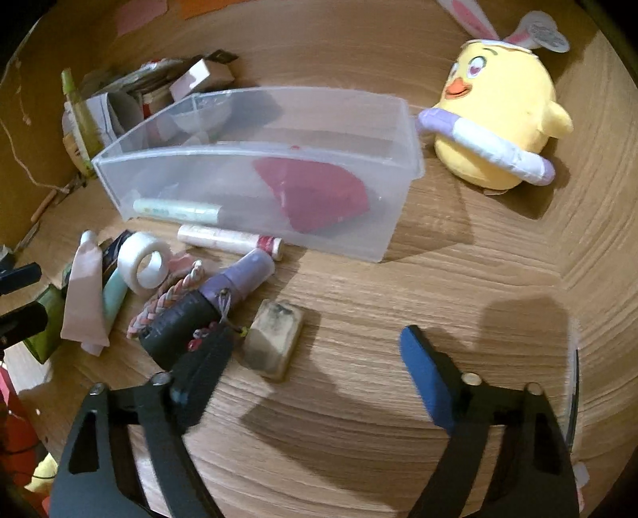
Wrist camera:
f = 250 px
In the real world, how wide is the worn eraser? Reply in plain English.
The breadth of the worn eraser is about 1.1 in.

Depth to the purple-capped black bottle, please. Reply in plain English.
The purple-capped black bottle has a depth from the camera of 4.7 in.

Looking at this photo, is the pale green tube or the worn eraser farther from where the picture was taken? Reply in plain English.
Between the pale green tube and the worn eraser, the one lying at greater depth is the pale green tube.

